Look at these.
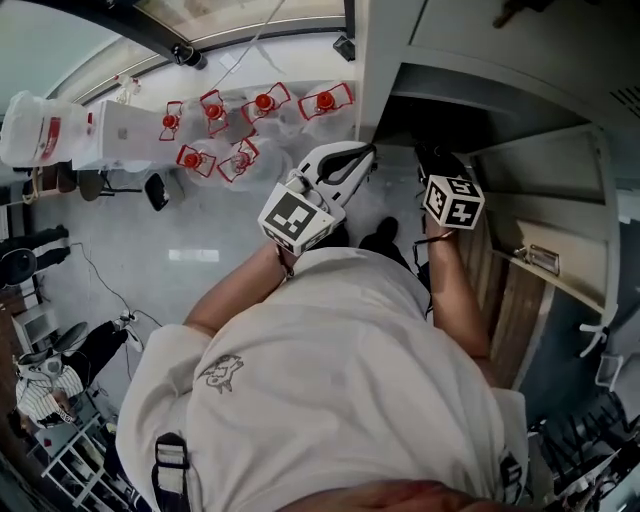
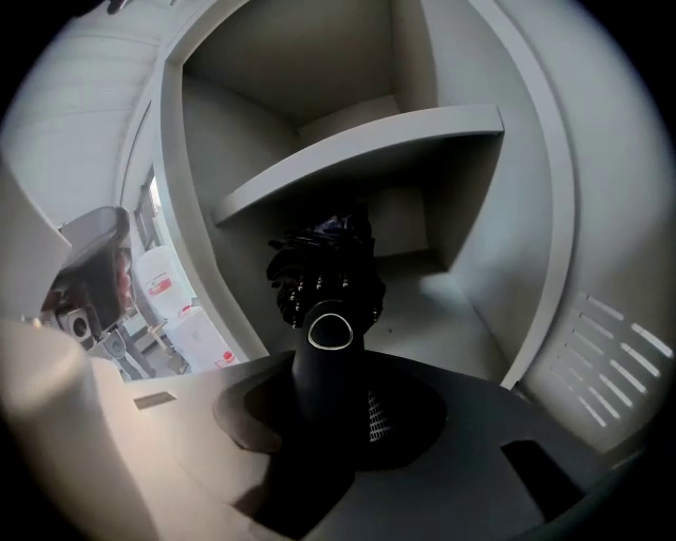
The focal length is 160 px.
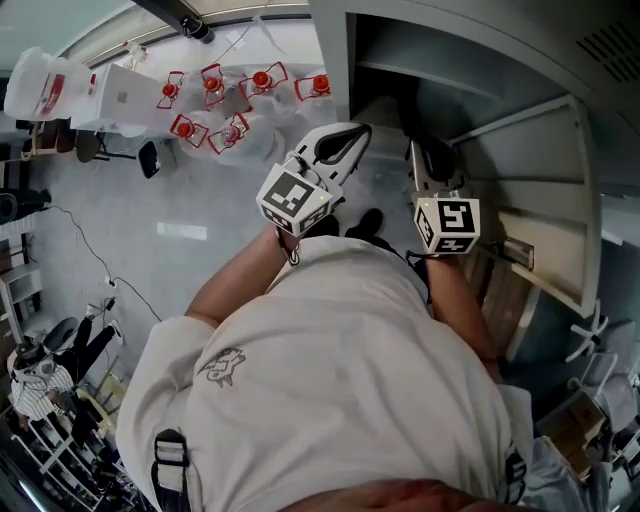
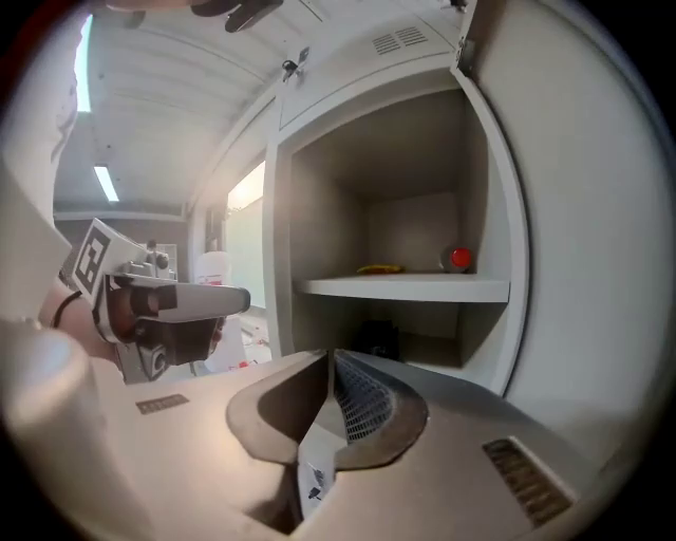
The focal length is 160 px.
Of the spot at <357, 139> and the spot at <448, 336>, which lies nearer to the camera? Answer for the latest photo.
the spot at <357, 139>
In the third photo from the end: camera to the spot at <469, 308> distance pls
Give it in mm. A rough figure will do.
about 184 mm
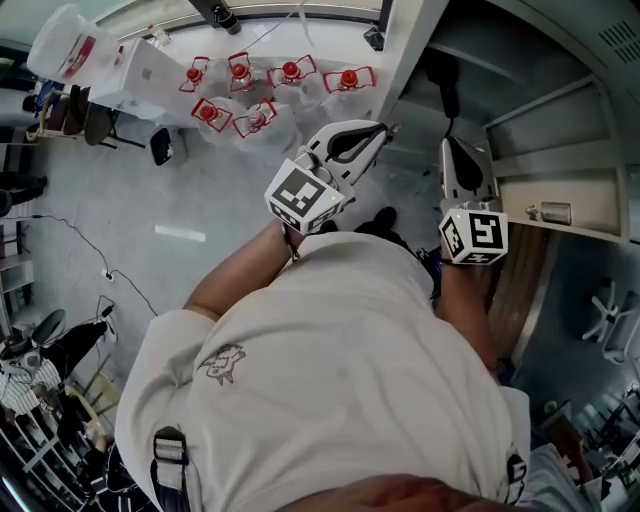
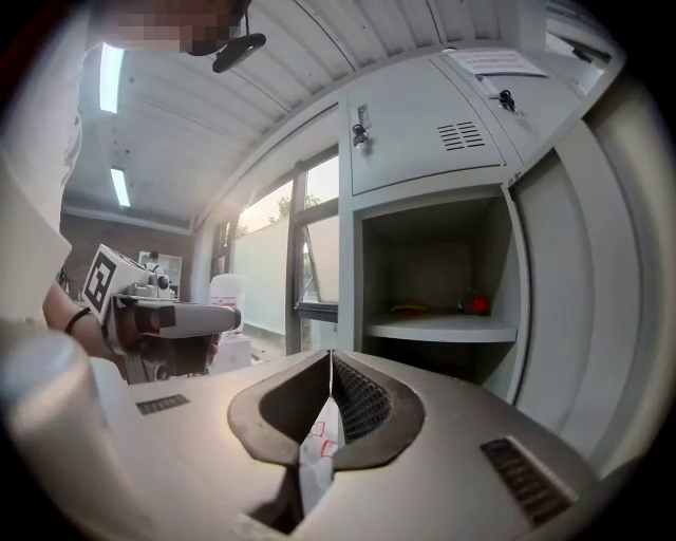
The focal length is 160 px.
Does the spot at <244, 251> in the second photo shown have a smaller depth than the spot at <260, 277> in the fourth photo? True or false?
true
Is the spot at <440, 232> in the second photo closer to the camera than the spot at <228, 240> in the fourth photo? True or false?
true
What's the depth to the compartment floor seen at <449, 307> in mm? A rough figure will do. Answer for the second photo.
about 204 mm
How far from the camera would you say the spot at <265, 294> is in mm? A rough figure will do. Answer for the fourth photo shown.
about 228 mm
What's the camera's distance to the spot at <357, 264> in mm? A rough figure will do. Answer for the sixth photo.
about 283 mm
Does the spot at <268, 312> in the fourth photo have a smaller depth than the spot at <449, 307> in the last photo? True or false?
true
